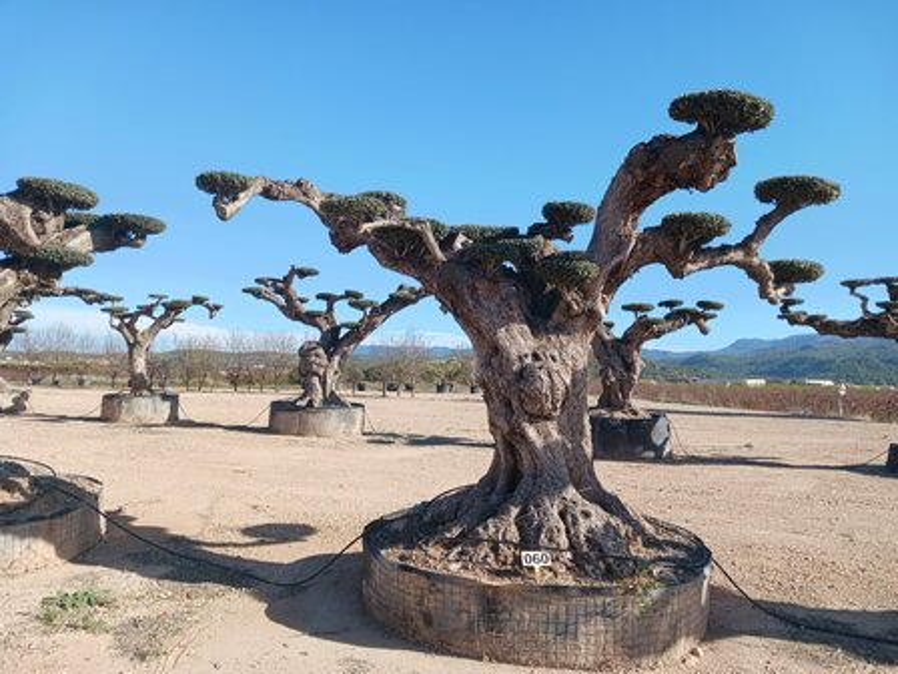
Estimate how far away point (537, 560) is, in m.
5.605
